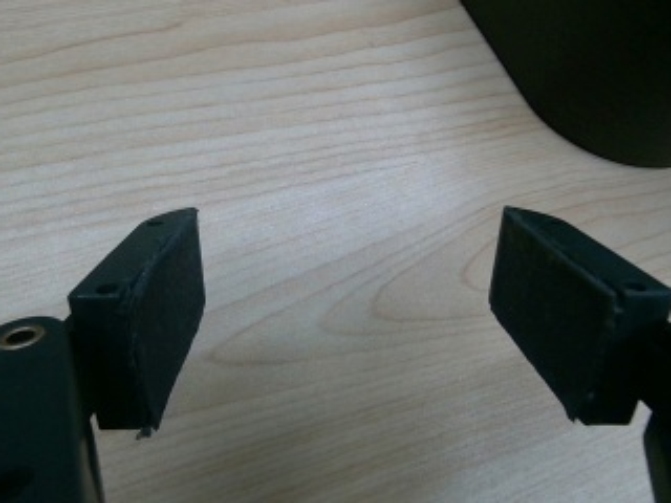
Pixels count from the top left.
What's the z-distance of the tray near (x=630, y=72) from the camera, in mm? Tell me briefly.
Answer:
The camera is separated from the tray near (x=630, y=72) by 140 millimetres.
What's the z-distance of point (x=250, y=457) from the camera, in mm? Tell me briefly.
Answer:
The camera is separated from point (x=250, y=457) by 108 millimetres.
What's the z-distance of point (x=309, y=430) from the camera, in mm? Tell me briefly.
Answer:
The camera is separated from point (x=309, y=430) by 112 millimetres.
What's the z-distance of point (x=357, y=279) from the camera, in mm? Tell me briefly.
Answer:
The camera is separated from point (x=357, y=279) by 133 millimetres.
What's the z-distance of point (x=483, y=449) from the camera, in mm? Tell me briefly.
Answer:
The camera is separated from point (x=483, y=449) by 116 millimetres.
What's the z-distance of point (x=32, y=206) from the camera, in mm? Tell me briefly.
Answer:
The camera is separated from point (x=32, y=206) by 129 millimetres.
